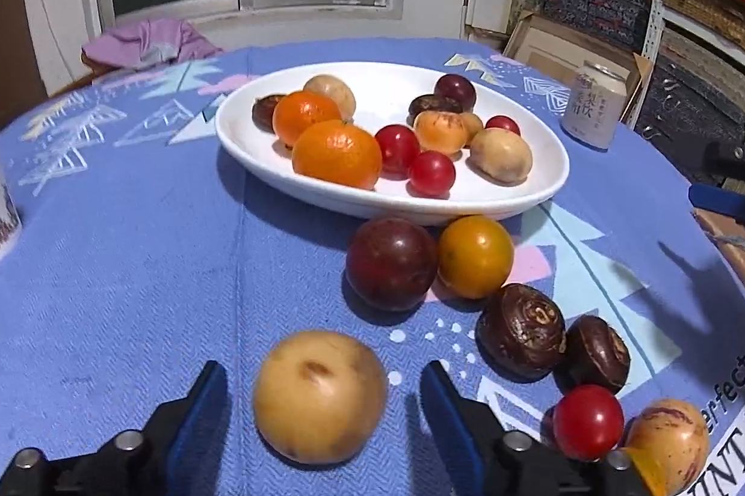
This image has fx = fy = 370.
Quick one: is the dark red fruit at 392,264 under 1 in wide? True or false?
false
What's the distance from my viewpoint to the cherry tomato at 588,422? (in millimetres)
99 mm
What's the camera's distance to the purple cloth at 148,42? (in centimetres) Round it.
80 cm
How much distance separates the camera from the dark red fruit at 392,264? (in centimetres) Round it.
14 cm
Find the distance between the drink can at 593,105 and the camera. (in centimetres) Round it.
28 cm
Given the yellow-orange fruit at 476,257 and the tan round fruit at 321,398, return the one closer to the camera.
the tan round fruit
